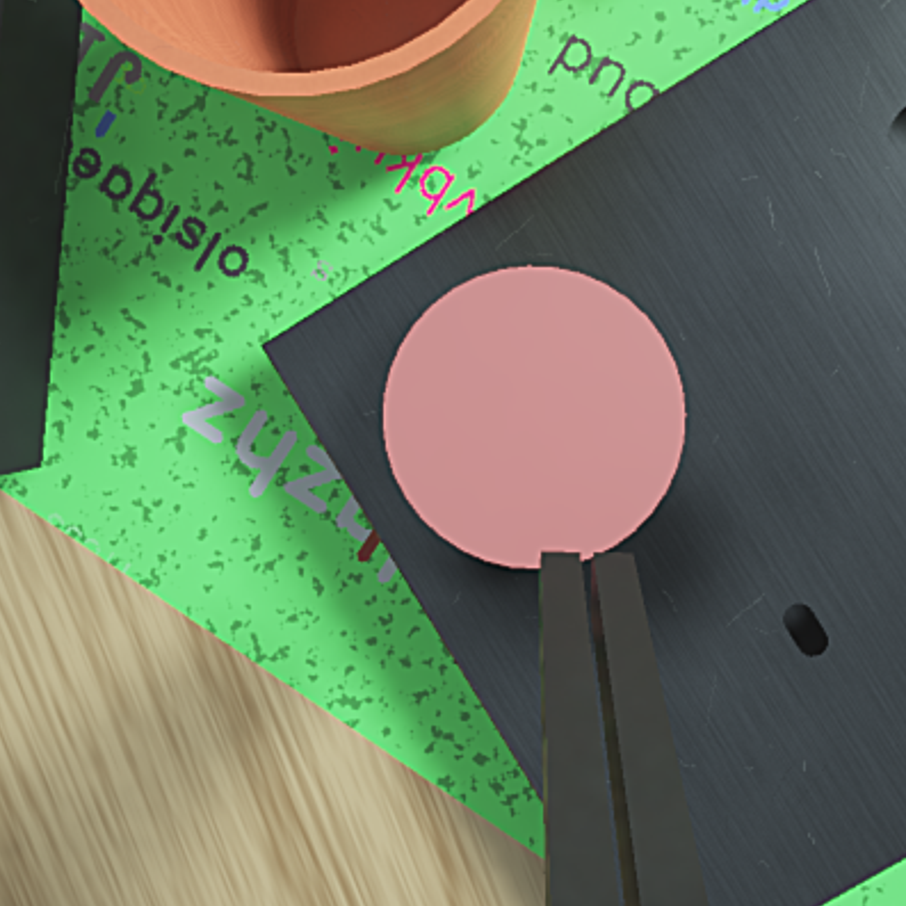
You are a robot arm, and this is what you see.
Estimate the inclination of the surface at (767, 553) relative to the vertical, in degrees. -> 90°
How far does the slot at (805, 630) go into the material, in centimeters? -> 1.2 centimeters
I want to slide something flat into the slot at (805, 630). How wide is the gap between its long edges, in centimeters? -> 0.6 centimeters
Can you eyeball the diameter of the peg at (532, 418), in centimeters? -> 5.4 centimeters
